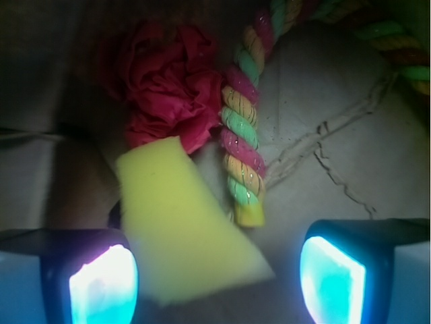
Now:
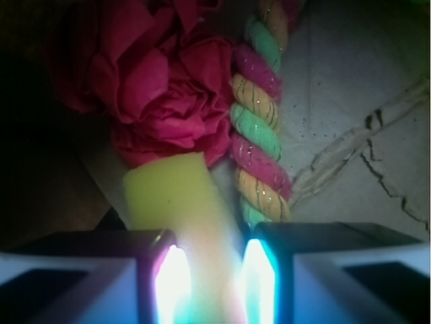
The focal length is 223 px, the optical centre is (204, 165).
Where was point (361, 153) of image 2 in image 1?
[314, 152]
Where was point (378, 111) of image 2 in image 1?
[325, 122]
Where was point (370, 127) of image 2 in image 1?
[319, 133]
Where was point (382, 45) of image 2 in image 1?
[331, 76]
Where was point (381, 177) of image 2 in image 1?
[328, 169]
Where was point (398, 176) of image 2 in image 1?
[341, 169]
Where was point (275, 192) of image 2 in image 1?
[255, 171]
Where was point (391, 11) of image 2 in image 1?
[340, 50]
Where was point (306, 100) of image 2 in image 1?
[276, 114]
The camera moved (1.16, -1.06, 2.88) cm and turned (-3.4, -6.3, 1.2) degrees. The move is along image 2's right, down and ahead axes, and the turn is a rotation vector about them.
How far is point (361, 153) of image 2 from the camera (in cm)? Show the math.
Same point in image 1: (314, 152)
Lens distortion: too large to triangulate
Depth ≈ 8.4 cm
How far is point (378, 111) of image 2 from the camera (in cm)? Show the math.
Same point in image 1: (325, 122)
Lens distortion: too large to triangulate
Depth ≈ 8.4 cm
